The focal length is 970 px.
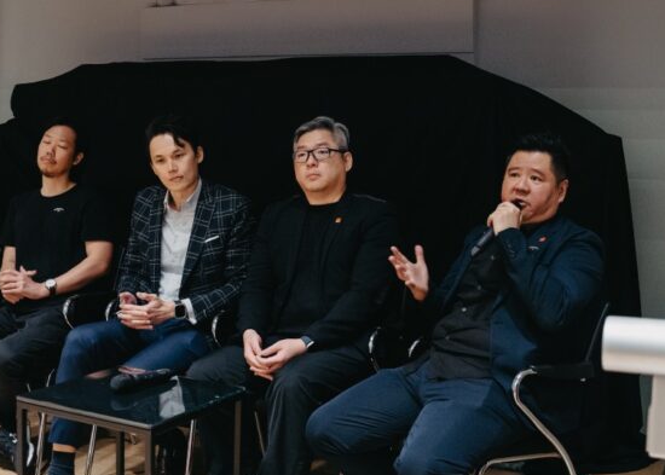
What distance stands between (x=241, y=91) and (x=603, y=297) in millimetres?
1658

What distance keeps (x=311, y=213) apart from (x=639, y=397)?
1.35 meters

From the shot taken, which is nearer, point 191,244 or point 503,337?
point 503,337

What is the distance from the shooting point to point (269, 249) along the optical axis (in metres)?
3.17

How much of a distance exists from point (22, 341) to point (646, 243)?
2.28 m

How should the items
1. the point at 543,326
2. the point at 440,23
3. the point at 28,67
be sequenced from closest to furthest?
the point at 543,326 → the point at 440,23 → the point at 28,67

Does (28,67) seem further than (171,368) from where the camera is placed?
Yes

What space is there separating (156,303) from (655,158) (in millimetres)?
1896

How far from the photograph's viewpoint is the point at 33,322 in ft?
11.2

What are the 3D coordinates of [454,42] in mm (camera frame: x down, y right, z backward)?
(-782, 488, -3870)

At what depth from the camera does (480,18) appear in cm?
386

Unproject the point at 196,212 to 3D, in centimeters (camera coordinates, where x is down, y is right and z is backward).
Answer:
(-9, -47, -337)

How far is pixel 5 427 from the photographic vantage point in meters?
3.48

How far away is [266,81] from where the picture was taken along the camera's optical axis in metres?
3.84

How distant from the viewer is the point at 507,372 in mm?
2606

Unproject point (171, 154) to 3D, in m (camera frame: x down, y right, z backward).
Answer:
(-0.29, -0.56, -3.36)

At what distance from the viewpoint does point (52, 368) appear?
3.41m

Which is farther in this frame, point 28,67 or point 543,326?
point 28,67

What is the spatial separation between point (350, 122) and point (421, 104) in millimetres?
289

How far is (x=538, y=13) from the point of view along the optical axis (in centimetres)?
376

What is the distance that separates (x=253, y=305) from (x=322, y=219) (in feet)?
1.16

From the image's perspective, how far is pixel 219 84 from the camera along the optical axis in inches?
154

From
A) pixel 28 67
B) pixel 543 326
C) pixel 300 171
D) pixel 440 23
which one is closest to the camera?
pixel 543 326
